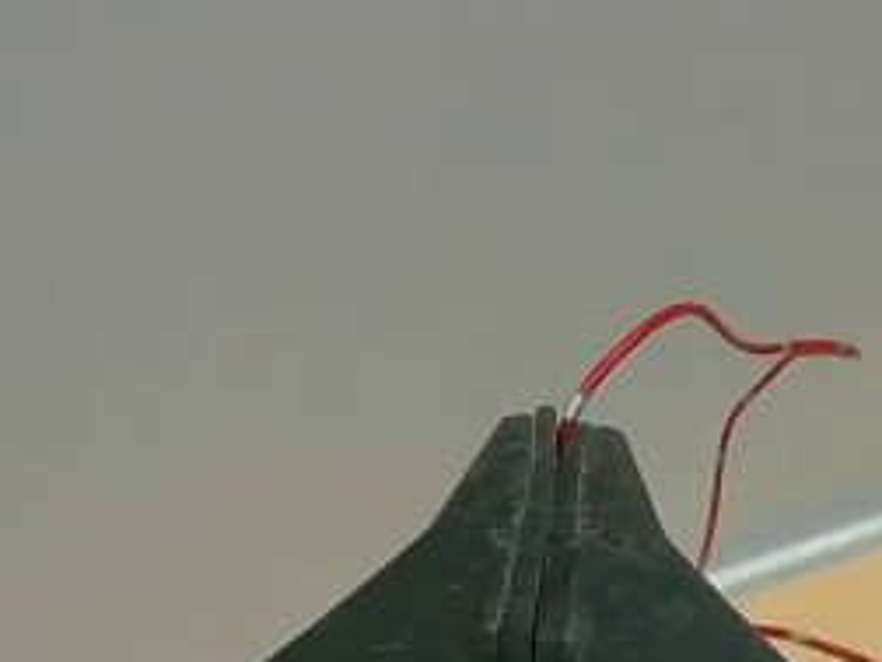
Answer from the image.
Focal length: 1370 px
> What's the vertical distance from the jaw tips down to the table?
35.9cm
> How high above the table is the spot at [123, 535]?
13.8cm
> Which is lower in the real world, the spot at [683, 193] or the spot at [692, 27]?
The spot at [683, 193]
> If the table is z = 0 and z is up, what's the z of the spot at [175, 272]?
23.7cm
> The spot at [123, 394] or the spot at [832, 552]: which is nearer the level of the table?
The spot at [832, 552]
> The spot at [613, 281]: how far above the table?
17.9cm
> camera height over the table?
48.0cm
